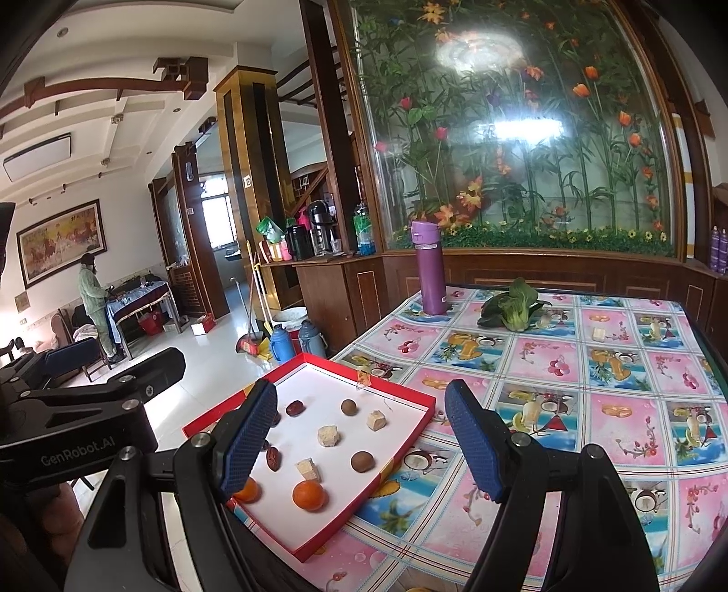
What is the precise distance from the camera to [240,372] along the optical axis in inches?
80.31

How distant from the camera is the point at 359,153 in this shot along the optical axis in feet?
4.91

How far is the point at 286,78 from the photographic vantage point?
2520 mm

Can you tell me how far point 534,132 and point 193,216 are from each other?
3750mm

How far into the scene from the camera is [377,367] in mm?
495

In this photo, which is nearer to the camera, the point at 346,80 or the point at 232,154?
the point at 346,80

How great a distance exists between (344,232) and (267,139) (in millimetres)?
1202

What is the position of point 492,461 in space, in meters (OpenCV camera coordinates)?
(0.040, 0.047, 0.069)

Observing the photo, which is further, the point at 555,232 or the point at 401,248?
the point at 401,248

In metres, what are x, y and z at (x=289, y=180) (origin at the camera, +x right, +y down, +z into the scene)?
(-0.622, -1.104, 2.201)

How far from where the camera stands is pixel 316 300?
1.90m

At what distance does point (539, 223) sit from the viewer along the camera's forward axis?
1168 millimetres

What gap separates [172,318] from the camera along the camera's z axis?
3.48 meters

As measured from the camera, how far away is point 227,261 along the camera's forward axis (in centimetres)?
437.0

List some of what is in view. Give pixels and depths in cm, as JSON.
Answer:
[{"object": "purple flask", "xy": [430, 269], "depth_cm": 63.2}]

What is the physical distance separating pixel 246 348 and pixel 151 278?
8.607ft

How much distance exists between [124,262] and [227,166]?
10.326 feet
